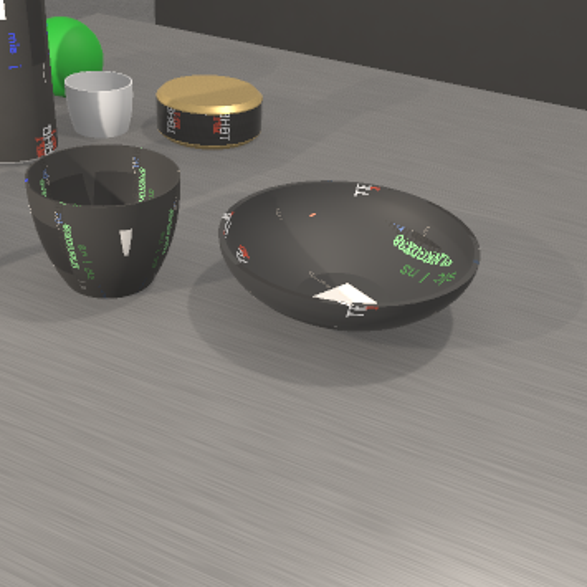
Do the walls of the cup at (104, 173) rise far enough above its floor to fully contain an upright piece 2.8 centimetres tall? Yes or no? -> yes
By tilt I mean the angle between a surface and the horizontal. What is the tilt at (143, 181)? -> 83°
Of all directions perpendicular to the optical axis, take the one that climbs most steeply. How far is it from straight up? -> 32°
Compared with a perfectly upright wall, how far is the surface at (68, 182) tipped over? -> 7°
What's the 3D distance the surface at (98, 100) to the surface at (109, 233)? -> 24.8 centimetres
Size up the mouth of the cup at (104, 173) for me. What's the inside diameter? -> 8.0 centimetres
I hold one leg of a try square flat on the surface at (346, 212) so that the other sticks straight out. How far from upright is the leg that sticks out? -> 51°
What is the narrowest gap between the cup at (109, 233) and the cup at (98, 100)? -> 16.8 centimetres
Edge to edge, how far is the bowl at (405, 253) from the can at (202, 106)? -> 15.4 centimetres
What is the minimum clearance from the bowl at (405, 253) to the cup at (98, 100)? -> 20.6 centimetres
